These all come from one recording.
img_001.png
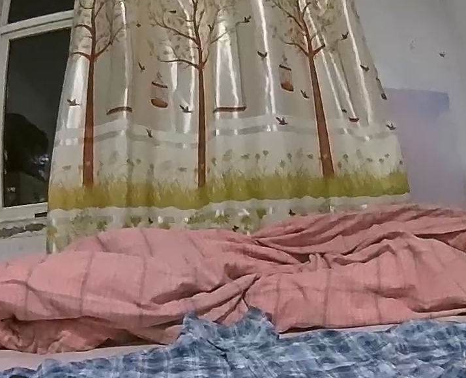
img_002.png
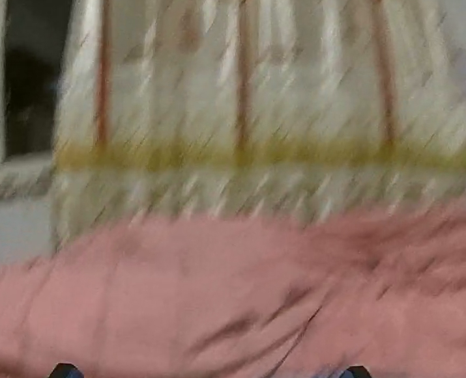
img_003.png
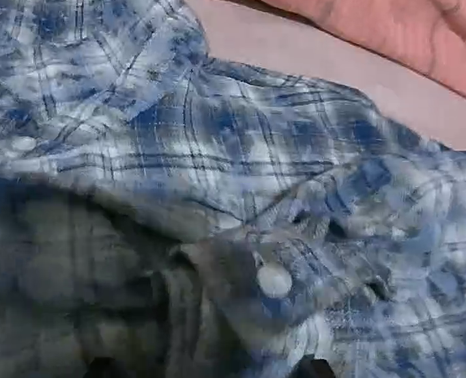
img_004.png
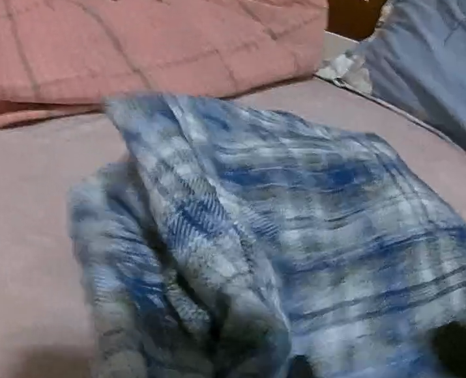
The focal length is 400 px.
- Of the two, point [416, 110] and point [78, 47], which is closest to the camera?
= point [78, 47]
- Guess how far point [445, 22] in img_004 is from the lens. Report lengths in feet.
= 1.9
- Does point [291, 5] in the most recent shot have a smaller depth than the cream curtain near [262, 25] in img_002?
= Yes.
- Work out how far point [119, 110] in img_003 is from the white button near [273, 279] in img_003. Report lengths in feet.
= 0.4
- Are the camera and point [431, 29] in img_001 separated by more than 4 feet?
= Yes.
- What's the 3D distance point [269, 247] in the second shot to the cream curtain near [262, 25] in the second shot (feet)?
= 2.4
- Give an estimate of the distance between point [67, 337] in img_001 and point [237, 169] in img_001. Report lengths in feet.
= 2.9
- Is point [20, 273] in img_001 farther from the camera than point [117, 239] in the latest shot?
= Yes.
